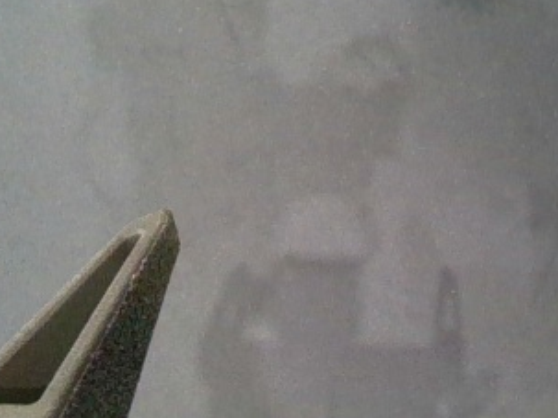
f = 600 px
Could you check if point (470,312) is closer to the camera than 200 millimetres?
No

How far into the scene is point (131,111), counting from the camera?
Approximately 311 millimetres

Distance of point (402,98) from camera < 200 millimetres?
No

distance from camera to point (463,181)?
Approximately 304 millimetres

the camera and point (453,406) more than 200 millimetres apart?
Yes

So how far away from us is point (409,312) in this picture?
Approximately 302 millimetres

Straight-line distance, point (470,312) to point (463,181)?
Approximately 69 millimetres

